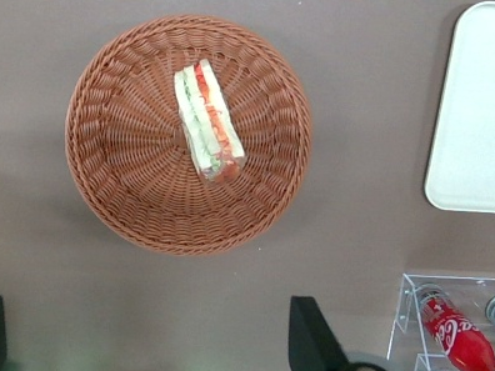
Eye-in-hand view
Question: the sandwich at pixel (209, 120) relative to the jaws, all three axes please
(Unit: centimetres)
Answer: 3.9 cm to the right, then 2.1 cm up, then 37.9 cm forward

